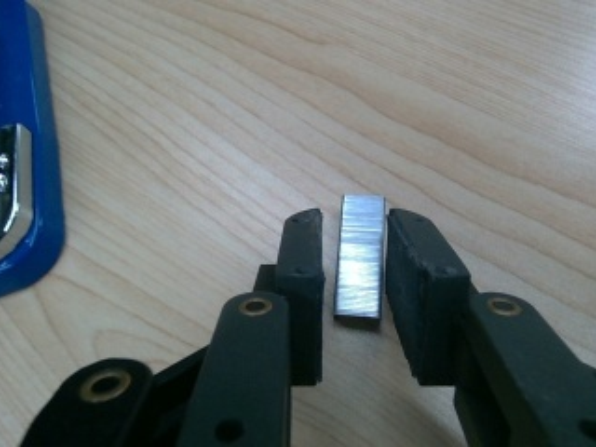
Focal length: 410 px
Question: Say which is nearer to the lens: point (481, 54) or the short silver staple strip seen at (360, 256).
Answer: the short silver staple strip seen at (360, 256)

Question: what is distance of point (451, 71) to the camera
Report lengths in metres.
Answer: 0.146 metres

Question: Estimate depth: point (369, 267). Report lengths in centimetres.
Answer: 9.4 centimetres

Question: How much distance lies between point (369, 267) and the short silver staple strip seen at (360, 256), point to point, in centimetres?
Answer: 0.3 centimetres

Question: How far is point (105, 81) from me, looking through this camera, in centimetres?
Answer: 16.4 centimetres

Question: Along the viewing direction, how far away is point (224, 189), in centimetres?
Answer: 13.5 centimetres

